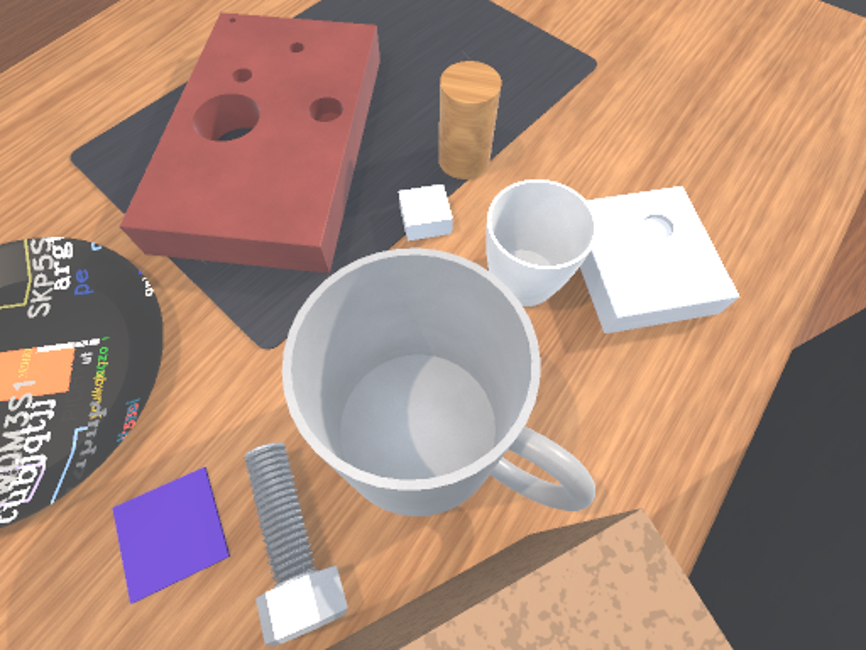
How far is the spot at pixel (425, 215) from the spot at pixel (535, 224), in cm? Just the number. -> 6.6
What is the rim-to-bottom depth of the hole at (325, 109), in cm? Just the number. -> 1.2
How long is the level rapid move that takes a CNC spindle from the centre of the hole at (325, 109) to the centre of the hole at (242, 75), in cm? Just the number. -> 6.7
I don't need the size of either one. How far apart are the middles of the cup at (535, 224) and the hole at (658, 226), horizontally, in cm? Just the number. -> 8.1
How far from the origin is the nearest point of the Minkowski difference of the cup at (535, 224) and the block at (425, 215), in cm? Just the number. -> 2.9
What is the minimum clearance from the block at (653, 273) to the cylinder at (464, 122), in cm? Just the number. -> 6.4
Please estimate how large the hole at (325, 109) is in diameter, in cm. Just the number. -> 2.2
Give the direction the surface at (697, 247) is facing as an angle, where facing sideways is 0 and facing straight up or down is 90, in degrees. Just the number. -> 90
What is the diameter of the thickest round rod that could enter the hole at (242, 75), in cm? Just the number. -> 1.4
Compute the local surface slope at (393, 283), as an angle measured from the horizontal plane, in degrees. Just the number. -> 90
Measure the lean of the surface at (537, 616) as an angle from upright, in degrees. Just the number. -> 90
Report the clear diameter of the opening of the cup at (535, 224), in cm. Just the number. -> 5.2
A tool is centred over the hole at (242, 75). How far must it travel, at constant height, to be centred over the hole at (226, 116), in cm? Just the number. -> 3.9
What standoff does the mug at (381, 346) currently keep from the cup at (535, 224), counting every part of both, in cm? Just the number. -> 4.1
